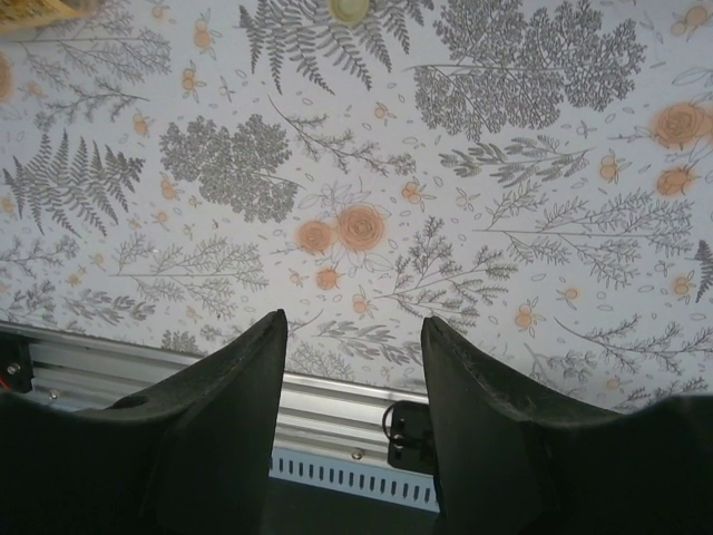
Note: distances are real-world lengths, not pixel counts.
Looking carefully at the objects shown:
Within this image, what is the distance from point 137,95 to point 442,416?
38.6cm

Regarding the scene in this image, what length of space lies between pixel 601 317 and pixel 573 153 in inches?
5.27

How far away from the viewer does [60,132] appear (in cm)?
39.9

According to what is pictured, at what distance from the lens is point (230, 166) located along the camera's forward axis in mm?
377

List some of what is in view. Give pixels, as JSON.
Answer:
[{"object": "pale cap", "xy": [348, 9]}]

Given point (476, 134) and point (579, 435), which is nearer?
point (579, 435)

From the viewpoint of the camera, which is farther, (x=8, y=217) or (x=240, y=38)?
(x=8, y=217)

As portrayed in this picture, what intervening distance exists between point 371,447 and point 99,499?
1.361ft

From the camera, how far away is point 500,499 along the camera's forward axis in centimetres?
6.7

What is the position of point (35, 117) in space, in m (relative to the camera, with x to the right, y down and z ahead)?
(-0.298, -0.137, 0.400)

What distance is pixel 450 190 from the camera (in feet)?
1.138

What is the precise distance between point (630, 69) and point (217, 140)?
1.042ft

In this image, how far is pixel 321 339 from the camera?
409 millimetres

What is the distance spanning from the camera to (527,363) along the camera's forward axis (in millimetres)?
376

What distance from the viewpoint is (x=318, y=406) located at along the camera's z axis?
0.432 m

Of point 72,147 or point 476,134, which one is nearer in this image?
point 476,134

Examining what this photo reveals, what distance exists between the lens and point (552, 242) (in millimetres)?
343

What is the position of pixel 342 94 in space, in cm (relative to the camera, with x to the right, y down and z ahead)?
(-1.3, -13.4, 34.2)
